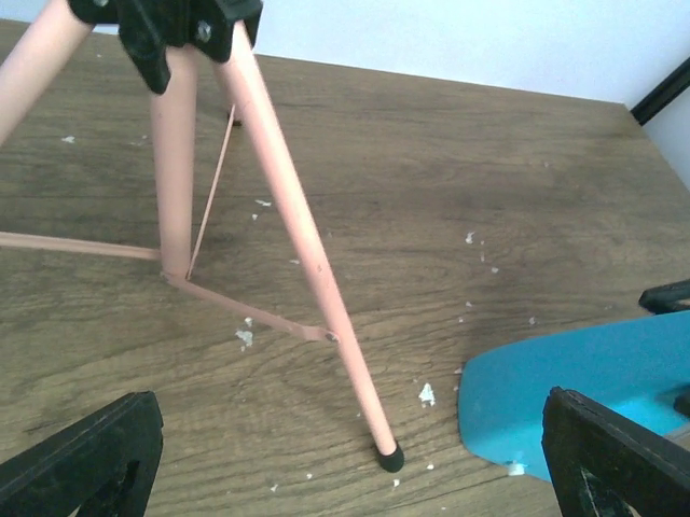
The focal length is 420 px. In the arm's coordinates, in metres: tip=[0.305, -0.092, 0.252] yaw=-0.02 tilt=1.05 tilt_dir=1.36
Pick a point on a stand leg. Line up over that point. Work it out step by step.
Stand leg: pixel (240, 72)
Spot straight below the gripper: (244, 497)
Offset right in the image ≈ -0.040 m
Offset up in the image ≈ 0.116 m
Image right, in the arm's axes = (cos(yaw), sin(yaw)) = (cos(-0.02), sin(-0.02)) = (1.000, -0.020)
Image up, in the arm's axes = (-sin(yaw), cos(yaw)) = (0.020, 1.000)
Move = offset right × image right + offset up × image up = -0.040 × (1.000, -0.020) + 0.116 × (0.020, 1.000) = (-0.038, 0.117) m
New position = tip + move = (0.305, -0.092) + (-0.038, 0.117) = (0.267, 0.025) m
Distance to move = √((-0.038)² + 0.117²) = 0.123 m
Lined up before moving (within 0.02 m)? 0.123 ≥ 0.02, so no
